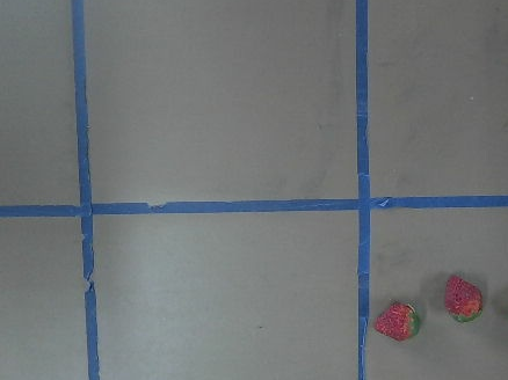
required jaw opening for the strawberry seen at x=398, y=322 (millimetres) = 33
